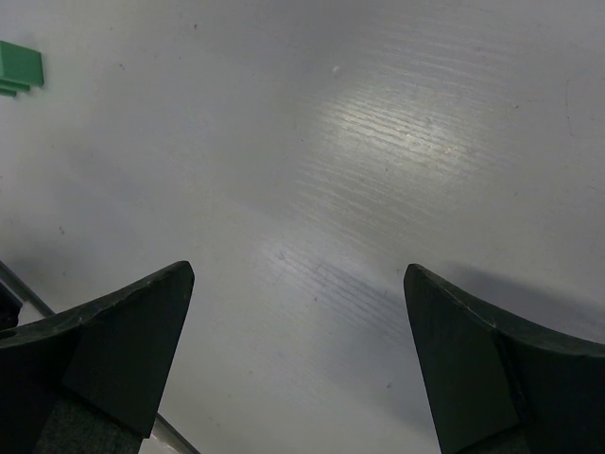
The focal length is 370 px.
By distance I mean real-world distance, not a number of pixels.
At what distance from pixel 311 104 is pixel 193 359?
19.3 cm

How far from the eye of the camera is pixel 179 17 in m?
0.243

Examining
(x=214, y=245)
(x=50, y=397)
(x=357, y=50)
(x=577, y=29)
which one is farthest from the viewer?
(x=214, y=245)

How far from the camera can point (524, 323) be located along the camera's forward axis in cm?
8.7

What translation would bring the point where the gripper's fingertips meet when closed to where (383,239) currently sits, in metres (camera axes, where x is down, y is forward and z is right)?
(-0.011, 0.041, 0.043)

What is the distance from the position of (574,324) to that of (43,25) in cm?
43.8

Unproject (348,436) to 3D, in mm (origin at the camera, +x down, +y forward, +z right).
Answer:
(121, 209, 21)

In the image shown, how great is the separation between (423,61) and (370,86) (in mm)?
27

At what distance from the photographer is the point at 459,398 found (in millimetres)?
94

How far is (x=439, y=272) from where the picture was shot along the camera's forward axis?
17.8cm

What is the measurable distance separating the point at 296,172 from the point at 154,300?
0.381ft

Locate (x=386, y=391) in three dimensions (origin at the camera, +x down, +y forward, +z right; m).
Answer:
(0.089, 0.196, 0.040)

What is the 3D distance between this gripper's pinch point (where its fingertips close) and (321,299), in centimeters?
6.6

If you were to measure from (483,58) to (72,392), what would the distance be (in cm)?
18.6

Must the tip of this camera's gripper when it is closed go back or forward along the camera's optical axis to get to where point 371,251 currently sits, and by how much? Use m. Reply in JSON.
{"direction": "forward", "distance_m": 0.044}

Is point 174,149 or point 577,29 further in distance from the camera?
point 174,149

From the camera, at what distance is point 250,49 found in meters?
0.219

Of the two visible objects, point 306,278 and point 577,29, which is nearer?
point 577,29

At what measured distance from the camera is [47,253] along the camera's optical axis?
347 millimetres

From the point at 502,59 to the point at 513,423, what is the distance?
5.78 inches

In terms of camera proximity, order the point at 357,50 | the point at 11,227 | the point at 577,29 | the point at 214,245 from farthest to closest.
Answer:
1. the point at 11,227
2. the point at 214,245
3. the point at 357,50
4. the point at 577,29

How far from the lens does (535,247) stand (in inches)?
6.21

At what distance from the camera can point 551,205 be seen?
154 mm

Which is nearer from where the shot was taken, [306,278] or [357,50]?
[357,50]

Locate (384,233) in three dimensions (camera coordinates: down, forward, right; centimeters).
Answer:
(0.5, 18.9, 3.7)

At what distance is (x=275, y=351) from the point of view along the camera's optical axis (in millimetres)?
228

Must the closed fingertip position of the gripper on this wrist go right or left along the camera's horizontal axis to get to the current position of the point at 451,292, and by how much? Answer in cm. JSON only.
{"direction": "right", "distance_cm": 4.7}
